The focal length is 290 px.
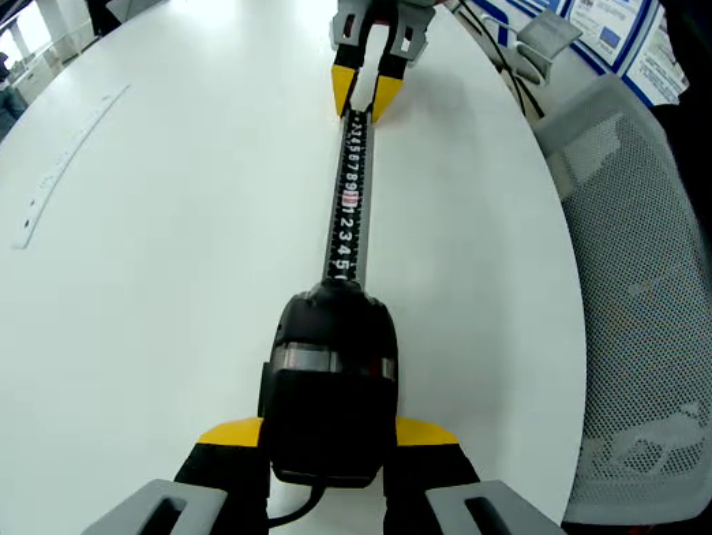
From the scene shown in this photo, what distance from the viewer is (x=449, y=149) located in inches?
9.84

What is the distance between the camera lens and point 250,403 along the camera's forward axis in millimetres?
149

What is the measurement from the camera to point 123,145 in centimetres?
22.2

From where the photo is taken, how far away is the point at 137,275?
17.0cm

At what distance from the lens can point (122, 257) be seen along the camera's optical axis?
17.3 centimetres

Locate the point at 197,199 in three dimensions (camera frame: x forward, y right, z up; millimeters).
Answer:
(199, -124, 56)

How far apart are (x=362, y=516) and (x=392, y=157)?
10.59 inches

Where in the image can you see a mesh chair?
(643, 296)

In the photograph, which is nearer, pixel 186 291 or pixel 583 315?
pixel 186 291

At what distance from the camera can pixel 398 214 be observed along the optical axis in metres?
0.211

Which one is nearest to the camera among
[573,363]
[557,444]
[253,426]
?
[253,426]

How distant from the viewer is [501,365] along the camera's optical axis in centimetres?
17.6

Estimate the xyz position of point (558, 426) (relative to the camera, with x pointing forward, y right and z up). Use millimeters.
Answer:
(162, 166, -122)

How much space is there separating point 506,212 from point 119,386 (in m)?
0.338

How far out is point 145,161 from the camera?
0.213 meters

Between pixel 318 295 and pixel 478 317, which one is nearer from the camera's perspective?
pixel 318 295

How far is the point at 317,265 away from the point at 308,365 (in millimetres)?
115

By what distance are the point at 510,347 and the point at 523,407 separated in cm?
4.7
